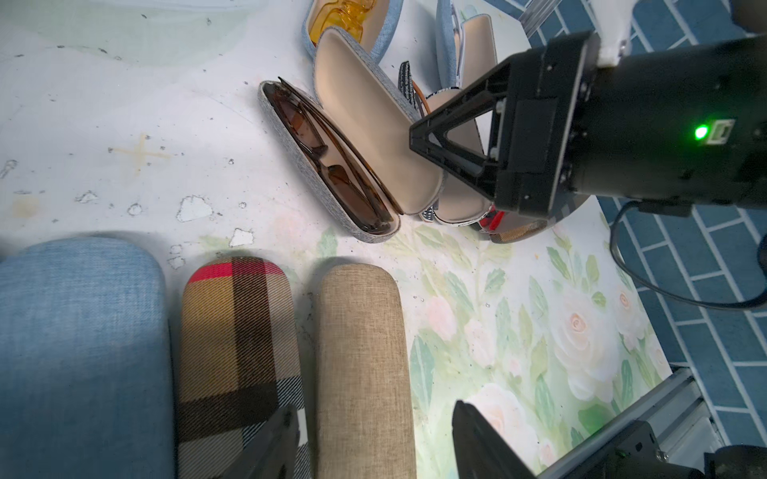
Exercise: find the lateral displacement from the fingertips to the lid at (355,90). In cm, please.
1.6 centimeters to the left

Project the fingertip-to-lid at (355,90) vector onto the approach axis: how long is it, in cm?
18.8 centimeters

Please tell me if, in the camera image, the end effector must shift up or down to be aimed at the lid at (355,90).
up

